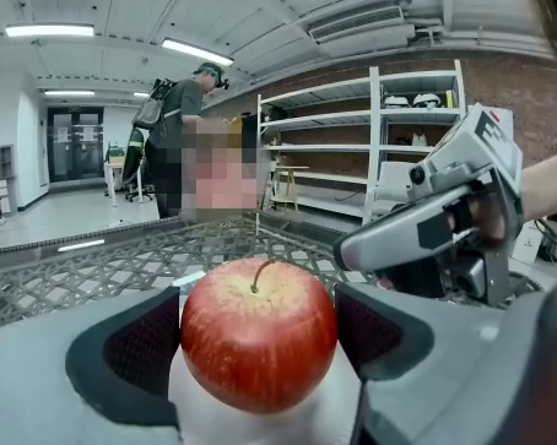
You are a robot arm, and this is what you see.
From where the picture was taken, the surface at (350, 159) is about 2.88 metres away.
The photo places the surface at (117, 53) at a depth of 1.86 metres.
The distance separating the surface at (117, 53) and the surface at (141, 95) is roughly 1.58 metres.
The z-distance from the camera to the surface at (195, 32) is 1.90 metres.
The surface at (92, 199) and the surface at (195, 32) are 3.99 metres apart.
Seen from the camera, of the surface at (92, 199) and the surface at (108, 207) the further one is the surface at (92, 199).
The depth at the surface at (276, 66) is 3.29 metres.
